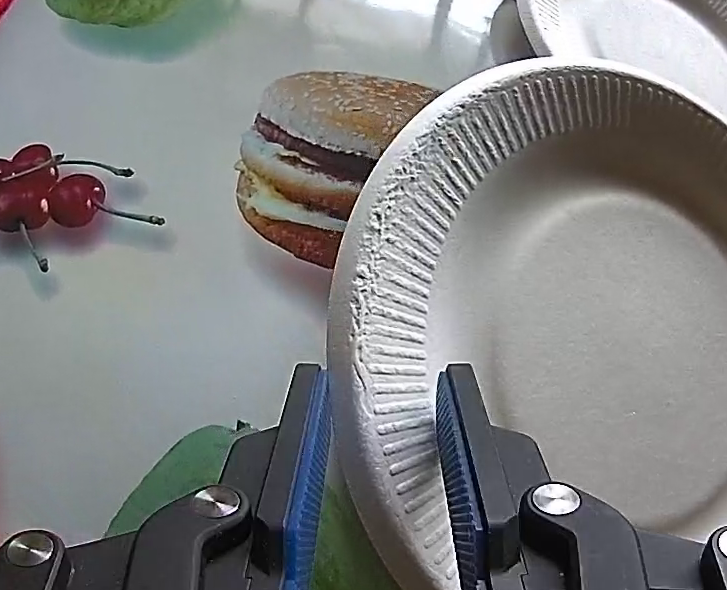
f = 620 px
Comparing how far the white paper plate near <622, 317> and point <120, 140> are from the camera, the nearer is the white paper plate near <622, 317>.
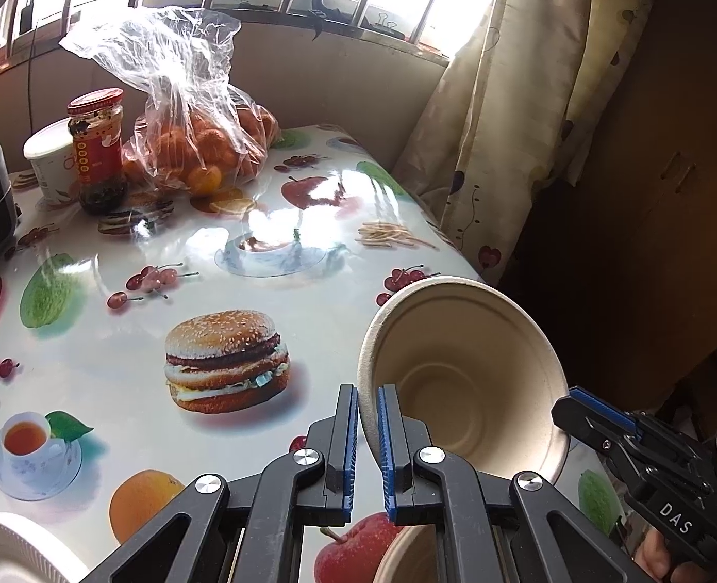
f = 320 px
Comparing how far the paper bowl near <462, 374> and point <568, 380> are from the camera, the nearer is the paper bowl near <462, 374>.
